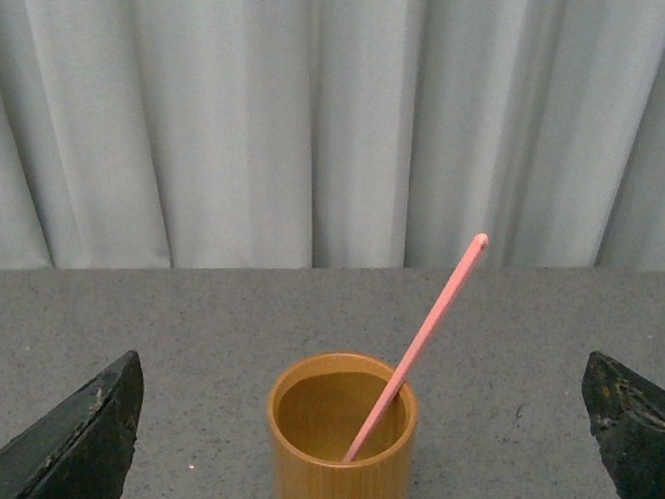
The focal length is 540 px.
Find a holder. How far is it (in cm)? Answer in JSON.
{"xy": [341, 468], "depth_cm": 26.2}
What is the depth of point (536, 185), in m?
0.661
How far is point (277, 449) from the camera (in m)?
0.281
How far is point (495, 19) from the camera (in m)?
0.534
